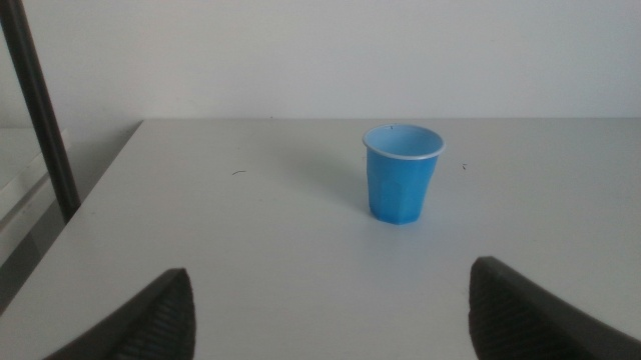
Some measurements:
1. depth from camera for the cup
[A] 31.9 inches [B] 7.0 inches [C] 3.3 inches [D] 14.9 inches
[D] 14.9 inches
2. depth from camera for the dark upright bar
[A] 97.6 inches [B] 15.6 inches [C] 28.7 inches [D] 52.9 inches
[B] 15.6 inches
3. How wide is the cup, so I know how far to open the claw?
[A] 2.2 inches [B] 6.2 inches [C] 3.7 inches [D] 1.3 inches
[A] 2.2 inches
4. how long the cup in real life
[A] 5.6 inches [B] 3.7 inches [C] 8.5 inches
[B] 3.7 inches
